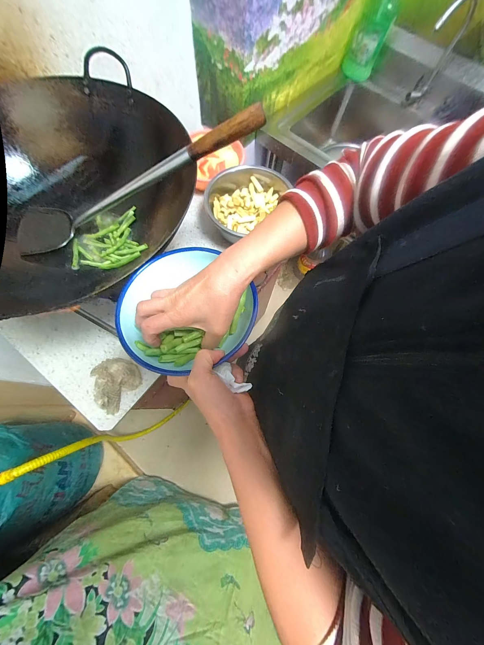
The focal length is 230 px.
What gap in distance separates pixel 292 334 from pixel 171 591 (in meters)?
0.763

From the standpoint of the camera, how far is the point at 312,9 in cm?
64.5

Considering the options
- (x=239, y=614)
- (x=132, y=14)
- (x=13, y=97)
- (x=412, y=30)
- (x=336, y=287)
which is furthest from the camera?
(x=412, y=30)

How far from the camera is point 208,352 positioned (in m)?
0.258

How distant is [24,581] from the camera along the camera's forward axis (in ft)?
1.399

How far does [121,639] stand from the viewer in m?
0.452

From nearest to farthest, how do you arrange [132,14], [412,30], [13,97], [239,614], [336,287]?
1. [336,287]
2. [13,97]
3. [132,14]
4. [239,614]
5. [412,30]

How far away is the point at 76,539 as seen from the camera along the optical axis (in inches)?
21.64

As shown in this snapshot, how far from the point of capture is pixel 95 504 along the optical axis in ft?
2.789

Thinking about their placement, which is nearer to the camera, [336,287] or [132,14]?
[336,287]

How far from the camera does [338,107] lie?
0.961 m

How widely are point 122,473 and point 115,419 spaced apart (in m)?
0.757

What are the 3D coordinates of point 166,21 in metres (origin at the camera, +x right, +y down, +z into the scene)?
(-0.178, -0.705, 0.546)

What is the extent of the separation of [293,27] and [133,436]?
1522mm

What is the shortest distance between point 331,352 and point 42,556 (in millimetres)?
729

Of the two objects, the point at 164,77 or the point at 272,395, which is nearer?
the point at 272,395

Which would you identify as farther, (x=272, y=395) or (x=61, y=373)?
(x=61, y=373)

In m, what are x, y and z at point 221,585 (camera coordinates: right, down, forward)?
(-0.058, 0.728, 0.645)

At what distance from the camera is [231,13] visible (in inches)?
20.54

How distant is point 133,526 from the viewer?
2.186ft

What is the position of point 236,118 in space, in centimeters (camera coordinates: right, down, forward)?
(-0.8, -29.2, 33.3)

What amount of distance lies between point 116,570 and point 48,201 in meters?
0.831

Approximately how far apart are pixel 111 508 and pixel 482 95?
1.823 metres
